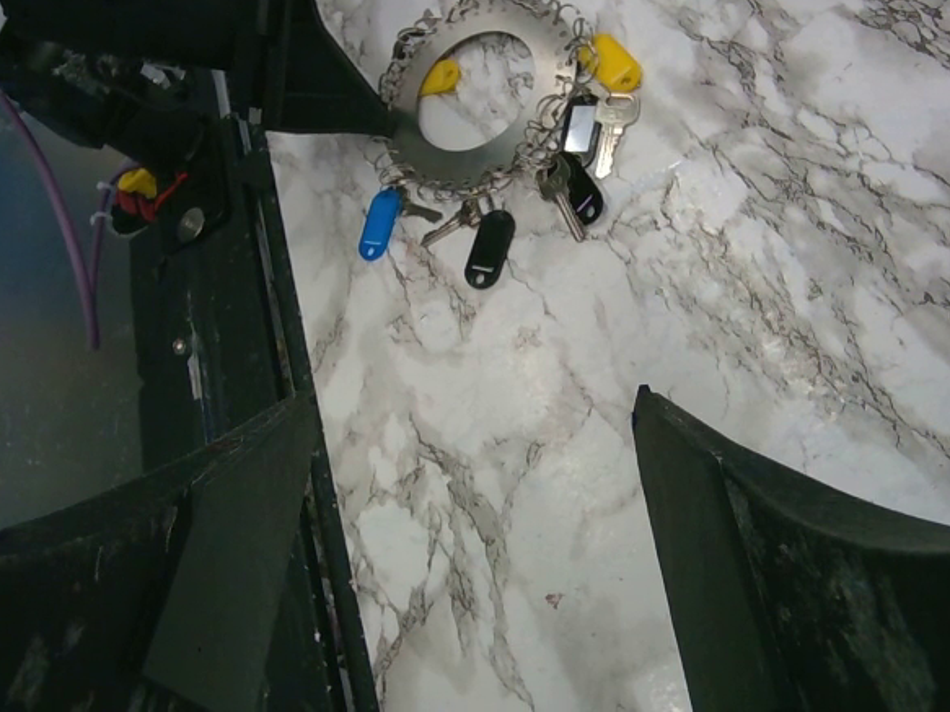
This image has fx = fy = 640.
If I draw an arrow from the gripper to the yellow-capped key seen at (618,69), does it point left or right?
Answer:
right
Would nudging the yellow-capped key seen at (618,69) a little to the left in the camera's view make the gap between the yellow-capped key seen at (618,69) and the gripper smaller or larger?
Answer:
smaller
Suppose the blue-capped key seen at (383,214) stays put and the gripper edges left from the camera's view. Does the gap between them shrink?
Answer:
yes
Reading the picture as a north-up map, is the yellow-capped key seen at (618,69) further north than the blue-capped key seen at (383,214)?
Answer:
yes
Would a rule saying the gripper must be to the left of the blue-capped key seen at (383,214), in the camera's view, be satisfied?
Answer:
no
